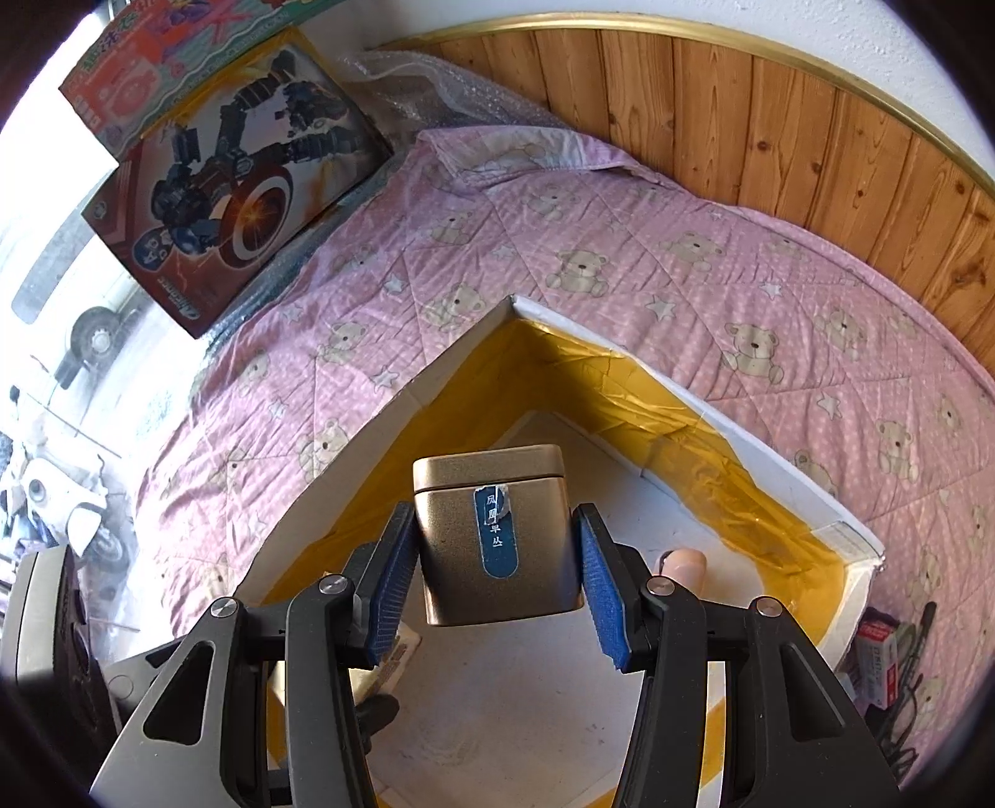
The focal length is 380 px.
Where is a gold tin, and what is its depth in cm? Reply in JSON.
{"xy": [490, 534], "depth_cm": 10.4}
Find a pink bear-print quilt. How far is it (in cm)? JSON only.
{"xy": [621, 261], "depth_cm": 34.1}
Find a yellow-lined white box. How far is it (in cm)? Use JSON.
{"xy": [801, 491], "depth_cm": 11.8}
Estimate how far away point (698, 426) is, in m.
0.151
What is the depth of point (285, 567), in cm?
17.7
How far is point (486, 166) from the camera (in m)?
0.434
